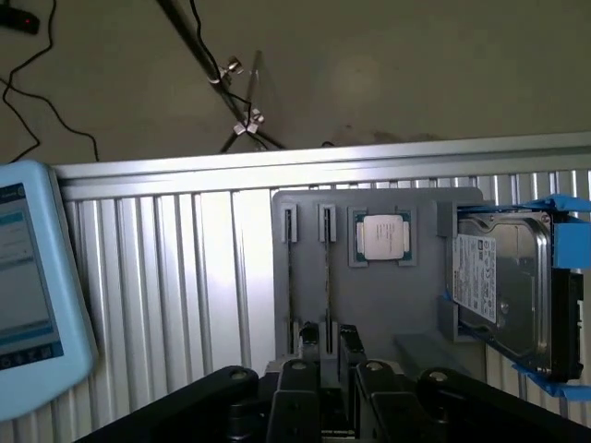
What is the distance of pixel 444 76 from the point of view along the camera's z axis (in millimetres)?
1203

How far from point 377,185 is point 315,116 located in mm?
891

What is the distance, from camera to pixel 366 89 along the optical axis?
1.20 meters

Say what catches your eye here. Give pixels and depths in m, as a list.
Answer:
- upright hard drive (503,291): 0.248 m
- light-blue tablet (28,294): 0.326 m
- silver processor chip (385,235): 0.341 m

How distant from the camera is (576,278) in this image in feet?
0.68

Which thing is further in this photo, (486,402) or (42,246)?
(42,246)

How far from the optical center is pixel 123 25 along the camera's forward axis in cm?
120.5

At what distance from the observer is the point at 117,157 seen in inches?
47.21

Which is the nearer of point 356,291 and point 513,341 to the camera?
point 513,341

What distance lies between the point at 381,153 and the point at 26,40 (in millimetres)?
1412

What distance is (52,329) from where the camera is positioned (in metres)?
0.33

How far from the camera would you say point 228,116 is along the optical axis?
47.50 inches

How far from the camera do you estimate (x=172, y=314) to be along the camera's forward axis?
36.2 centimetres

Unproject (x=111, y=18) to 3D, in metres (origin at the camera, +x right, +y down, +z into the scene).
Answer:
(-0.616, -0.694, 1.205)

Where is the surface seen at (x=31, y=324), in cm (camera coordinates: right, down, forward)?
(-23.9, 9.0, 32.6)

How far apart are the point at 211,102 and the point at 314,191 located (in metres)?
0.98

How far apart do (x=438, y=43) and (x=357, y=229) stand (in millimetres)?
1136
